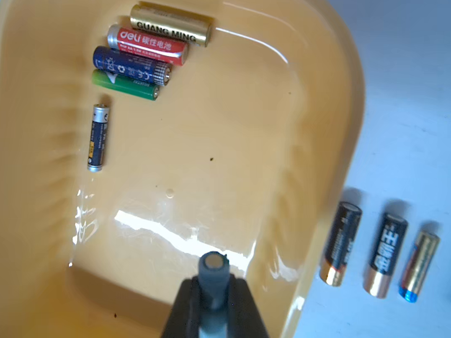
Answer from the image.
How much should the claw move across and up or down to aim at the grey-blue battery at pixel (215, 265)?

right 0.002 m, up 0.014 m

